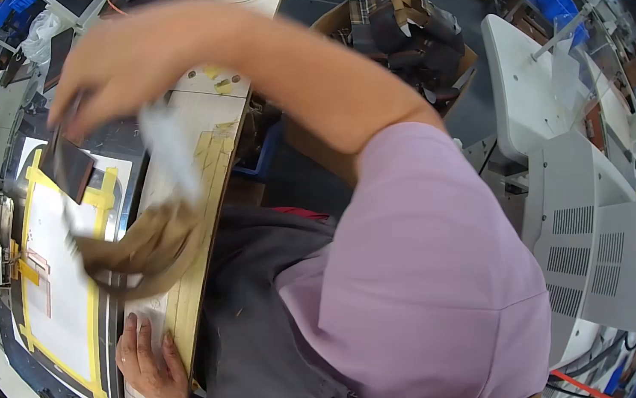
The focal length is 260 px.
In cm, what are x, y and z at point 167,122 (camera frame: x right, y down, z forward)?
(-20.0, -10.3, 30.0)

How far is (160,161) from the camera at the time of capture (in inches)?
11.57

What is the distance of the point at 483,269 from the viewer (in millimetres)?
109

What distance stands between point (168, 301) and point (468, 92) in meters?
1.559

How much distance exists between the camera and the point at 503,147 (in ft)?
1.602

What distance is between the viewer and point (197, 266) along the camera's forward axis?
0.944 feet

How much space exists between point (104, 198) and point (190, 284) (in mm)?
164

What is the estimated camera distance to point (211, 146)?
0.993ft

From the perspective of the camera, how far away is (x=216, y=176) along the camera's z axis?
30.0cm

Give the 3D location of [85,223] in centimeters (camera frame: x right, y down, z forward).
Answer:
(-31.4, 3.5, 25.4)

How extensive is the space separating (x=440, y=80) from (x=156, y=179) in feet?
2.185

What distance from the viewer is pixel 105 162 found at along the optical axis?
0.264 metres

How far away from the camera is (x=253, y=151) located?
0.952m

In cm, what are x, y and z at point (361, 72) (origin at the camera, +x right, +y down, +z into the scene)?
(3.5, -9.5, 18.1)

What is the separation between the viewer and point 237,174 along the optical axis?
3.281 feet
